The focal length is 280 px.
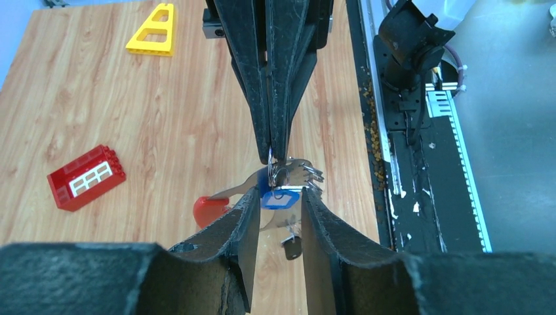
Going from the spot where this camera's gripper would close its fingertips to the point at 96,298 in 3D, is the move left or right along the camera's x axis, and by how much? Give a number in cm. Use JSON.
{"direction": "left", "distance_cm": 1.9}

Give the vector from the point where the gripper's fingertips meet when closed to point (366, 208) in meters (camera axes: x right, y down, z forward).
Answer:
(0.127, 0.055, 0.276)

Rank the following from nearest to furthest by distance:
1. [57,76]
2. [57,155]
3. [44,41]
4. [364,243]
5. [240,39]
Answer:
[364,243]
[240,39]
[57,155]
[57,76]
[44,41]

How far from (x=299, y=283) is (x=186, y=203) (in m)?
0.213

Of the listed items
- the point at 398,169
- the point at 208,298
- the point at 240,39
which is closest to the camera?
the point at 208,298

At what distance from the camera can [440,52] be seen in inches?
14.76

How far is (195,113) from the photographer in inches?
20.09

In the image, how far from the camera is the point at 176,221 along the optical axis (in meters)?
0.441

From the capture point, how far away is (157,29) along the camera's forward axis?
57.5 cm

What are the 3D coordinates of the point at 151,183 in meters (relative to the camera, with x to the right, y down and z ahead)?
(-0.218, 0.038, 0.467)

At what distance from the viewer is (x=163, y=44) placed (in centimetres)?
55.5

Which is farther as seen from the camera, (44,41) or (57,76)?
(44,41)

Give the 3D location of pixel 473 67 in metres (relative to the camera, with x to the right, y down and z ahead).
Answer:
(0.339, -0.164, 0.499)

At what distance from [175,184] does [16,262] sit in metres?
0.456

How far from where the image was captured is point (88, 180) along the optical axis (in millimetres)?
475

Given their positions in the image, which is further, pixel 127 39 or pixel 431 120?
pixel 127 39

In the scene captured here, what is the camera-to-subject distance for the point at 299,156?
0.464 m

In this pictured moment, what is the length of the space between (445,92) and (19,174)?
0.756 metres

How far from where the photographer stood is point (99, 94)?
21.39 inches

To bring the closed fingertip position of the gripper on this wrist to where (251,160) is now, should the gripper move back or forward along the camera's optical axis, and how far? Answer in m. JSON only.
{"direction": "forward", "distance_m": 0.319}

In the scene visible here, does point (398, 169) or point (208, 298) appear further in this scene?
point (398, 169)

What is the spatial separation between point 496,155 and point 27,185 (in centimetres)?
77.6

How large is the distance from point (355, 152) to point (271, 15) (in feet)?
1.196

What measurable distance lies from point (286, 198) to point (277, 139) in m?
0.036

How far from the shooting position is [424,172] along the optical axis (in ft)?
1.430

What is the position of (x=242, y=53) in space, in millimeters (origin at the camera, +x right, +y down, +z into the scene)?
(-18, -48, 127)

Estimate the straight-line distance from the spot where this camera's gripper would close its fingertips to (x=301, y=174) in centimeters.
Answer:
1.5
